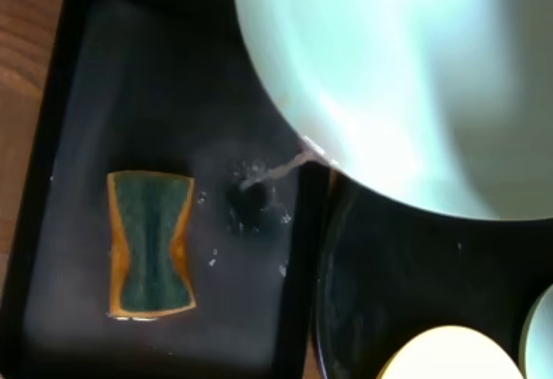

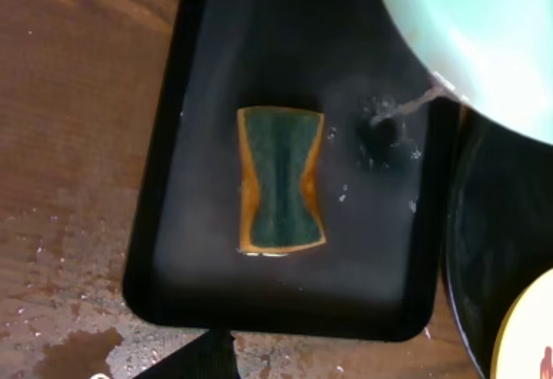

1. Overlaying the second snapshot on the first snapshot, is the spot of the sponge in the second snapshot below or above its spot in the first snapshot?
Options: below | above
above
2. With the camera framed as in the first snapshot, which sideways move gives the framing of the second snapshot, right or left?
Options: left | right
left
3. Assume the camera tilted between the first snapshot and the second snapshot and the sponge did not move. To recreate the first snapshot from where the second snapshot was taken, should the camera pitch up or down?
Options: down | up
up
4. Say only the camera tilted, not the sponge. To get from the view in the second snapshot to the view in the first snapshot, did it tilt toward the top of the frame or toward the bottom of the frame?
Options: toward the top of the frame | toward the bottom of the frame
toward the top of the frame
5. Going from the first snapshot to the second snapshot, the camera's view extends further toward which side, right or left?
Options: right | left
left
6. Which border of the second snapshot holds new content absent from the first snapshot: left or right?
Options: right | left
left
